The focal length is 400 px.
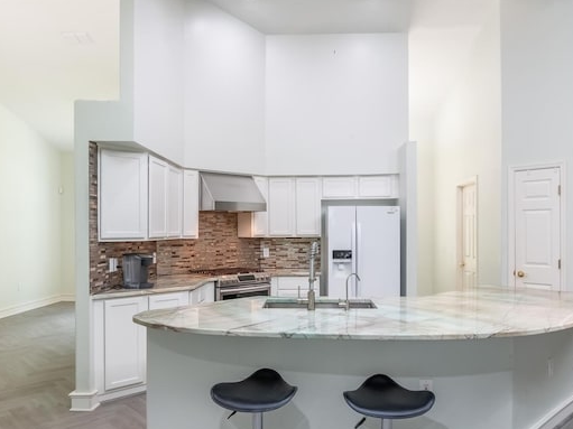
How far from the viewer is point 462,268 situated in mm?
6432

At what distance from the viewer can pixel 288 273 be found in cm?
513

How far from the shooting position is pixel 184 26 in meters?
4.59

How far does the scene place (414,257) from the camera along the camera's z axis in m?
4.89

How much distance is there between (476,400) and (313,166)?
3.61 metres

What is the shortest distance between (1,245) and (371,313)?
6.75 meters

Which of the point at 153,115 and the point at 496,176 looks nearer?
the point at 153,115

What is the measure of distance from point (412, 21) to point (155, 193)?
386cm

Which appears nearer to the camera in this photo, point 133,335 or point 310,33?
point 133,335

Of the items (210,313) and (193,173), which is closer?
(210,313)

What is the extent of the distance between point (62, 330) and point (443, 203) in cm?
659

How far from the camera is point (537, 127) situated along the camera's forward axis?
171 inches

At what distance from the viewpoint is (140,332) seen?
3546 mm

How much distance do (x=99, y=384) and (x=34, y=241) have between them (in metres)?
5.24

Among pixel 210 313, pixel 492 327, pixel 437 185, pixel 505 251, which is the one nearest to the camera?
pixel 492 327

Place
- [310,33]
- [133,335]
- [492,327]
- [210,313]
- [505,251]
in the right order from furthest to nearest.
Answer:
[310,33] → [505,251] → [133,335] → [210,313] → [492,327]

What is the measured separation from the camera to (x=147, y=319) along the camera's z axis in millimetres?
2335

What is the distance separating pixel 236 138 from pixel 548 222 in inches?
148

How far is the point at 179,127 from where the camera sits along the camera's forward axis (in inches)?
180

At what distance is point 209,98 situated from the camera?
4.87 meters

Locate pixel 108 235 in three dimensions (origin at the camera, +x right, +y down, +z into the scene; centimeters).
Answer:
(-159, 19, 360)

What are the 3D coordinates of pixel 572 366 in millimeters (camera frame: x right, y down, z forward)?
(2264, 1207, 3115)

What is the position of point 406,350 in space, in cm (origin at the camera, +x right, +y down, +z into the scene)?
(72, 81, 238)
